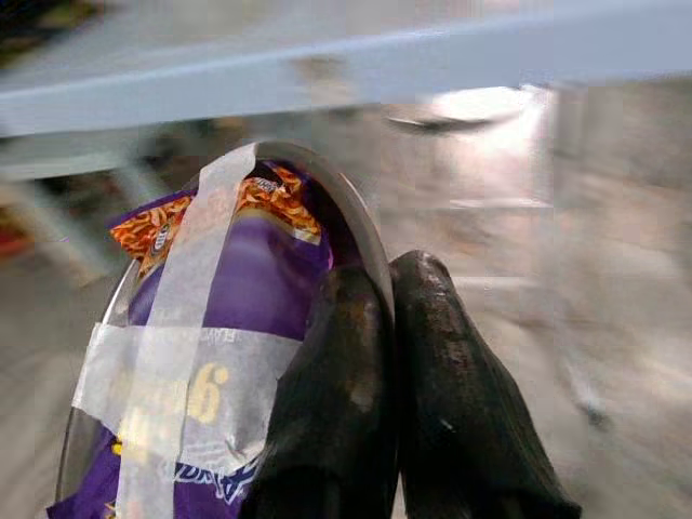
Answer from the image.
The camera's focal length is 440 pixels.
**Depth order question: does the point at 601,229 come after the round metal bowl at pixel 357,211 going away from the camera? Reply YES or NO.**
YES

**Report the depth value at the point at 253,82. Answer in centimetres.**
25.7 cm

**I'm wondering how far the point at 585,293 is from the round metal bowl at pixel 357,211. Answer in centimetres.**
92.3 cm

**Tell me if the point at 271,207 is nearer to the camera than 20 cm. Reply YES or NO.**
YES

